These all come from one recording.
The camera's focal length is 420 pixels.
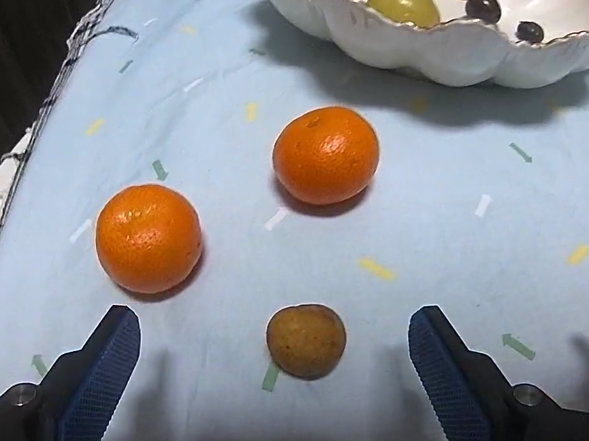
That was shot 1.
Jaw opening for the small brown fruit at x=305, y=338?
It's about 0.027 meters across.
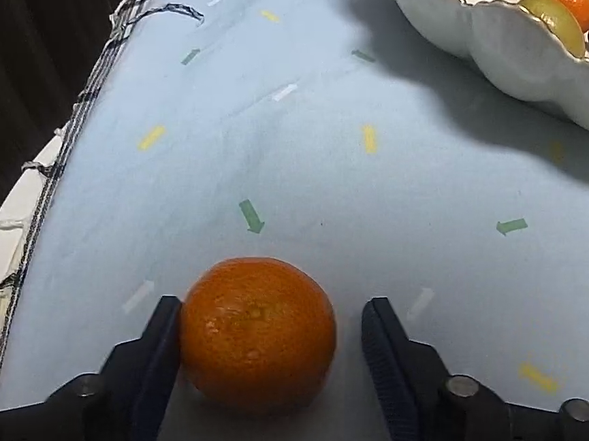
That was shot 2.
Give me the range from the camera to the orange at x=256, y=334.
It's roughly 0.096 meters from the lens.
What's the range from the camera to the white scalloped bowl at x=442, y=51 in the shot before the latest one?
It's roughly 0.178 meters from the lens.
